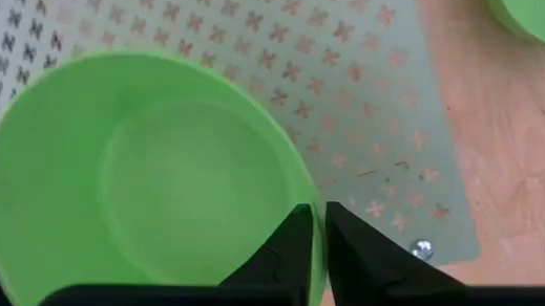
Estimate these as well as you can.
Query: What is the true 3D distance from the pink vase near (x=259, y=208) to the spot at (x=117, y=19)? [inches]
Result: I can't answer that: there isn't a pink vase in the photo.
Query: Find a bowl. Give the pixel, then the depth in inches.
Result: (x=144, y=177), 6.2 inches
